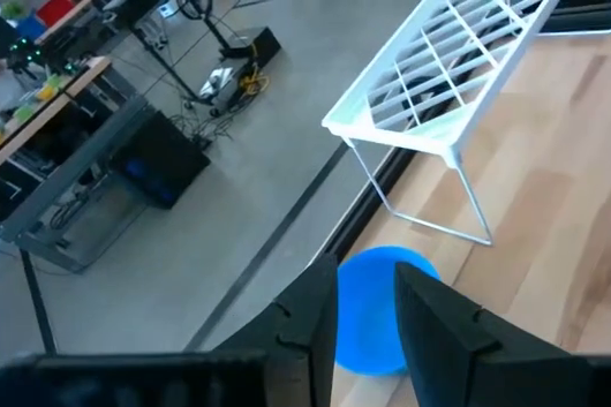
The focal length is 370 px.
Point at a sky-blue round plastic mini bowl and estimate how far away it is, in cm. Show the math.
Pixel: (368, 339)
Edge pixels: (352, 370), (398, 247)
Size in the image = √((398 − 352)² + (370 − 247)²) = 131 px
Real size ≈ 11.8 cm
Depth = focal length × real size ÷ size in the image = 370 × 11.8 ÷ 131 = 33.3 cm
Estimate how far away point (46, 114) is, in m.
2.138
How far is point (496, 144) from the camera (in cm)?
42.7
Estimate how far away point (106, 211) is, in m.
3.000
